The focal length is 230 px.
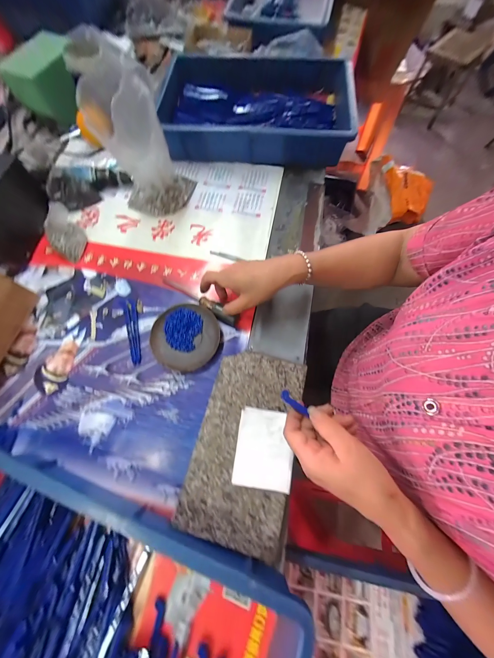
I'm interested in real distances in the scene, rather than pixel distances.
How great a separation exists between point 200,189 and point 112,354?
1.293 feet

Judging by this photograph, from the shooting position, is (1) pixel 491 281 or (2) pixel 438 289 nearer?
(1) pixel 491 281

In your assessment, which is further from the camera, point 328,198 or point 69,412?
point 328,198

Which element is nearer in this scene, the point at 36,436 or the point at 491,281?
the point at 491,281

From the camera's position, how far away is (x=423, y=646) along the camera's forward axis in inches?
14.91

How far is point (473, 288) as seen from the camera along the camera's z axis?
8.53 inches

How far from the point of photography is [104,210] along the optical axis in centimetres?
49.2

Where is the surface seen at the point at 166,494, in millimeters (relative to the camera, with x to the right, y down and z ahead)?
(-112, 230, 316)

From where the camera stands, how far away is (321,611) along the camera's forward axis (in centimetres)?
39.3

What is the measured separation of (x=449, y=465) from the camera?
0.19 m

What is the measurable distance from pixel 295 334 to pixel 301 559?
1.199 ft

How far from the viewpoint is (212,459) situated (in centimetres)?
30.9

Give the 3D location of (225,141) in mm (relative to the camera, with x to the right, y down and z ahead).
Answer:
(-47, -407, 491)

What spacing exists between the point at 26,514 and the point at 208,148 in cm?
72.2

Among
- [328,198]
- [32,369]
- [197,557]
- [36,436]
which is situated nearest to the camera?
[197,557]

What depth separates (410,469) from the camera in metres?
0.23

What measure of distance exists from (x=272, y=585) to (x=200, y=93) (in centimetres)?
92.7

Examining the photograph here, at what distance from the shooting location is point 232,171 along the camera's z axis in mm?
517

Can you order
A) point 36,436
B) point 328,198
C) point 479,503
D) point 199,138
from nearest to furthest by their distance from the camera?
1. point 479,503
2. point 36,436
3. point 199,138
4. point 328,198

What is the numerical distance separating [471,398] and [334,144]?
562mm

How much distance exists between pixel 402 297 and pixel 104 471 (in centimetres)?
65.3

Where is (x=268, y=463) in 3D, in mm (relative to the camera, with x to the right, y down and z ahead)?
(28, 178, 302)

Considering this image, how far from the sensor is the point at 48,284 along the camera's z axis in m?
0.43
